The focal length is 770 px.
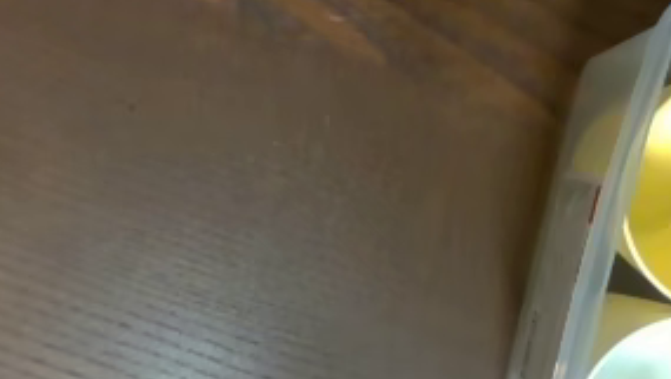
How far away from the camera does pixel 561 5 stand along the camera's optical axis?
29.7 centimetres

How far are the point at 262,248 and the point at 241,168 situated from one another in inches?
1.25

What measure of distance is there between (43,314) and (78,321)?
13 millimetres

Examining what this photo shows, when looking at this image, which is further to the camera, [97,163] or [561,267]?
[97,163]

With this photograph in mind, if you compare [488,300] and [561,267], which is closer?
[561,267]

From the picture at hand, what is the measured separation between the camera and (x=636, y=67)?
218mm

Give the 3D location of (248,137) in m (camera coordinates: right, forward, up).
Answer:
(-0.032, 0.300, 0.019)

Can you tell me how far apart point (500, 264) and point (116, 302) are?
15.2cm

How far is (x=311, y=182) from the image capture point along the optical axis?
301 mm

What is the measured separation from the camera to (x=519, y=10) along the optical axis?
297 millimetres

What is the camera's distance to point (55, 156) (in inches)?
11.79

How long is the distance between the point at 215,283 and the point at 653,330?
0.166 meters

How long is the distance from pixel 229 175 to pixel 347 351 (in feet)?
0.275

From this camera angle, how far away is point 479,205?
0.303 metres

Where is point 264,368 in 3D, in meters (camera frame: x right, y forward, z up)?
(-0.028, 0.307, -0.072)

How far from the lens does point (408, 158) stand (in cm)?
30.1

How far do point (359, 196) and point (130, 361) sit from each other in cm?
11.1

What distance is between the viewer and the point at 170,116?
0.981ft

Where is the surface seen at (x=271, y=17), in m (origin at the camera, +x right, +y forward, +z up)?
(-0.023, 0.296, 0.063)

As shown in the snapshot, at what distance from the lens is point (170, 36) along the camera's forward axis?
0.973 feet

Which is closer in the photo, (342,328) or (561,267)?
(561,267)
